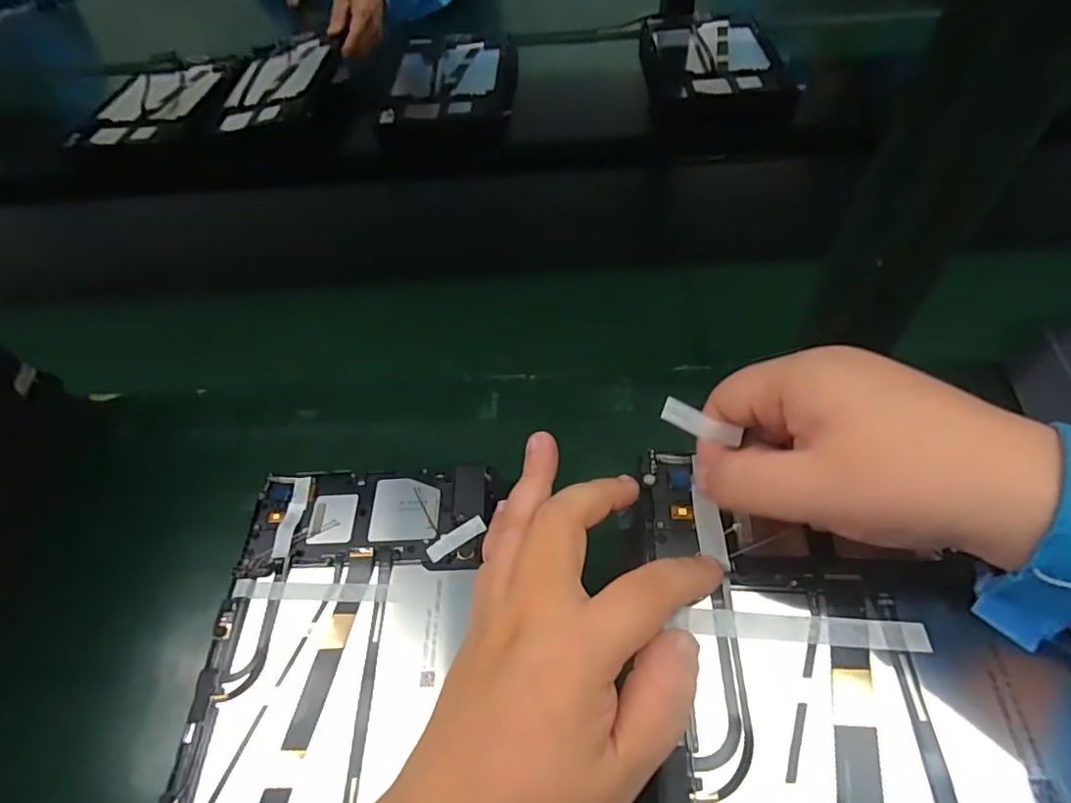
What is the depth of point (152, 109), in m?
0.70
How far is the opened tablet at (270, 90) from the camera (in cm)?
71.9
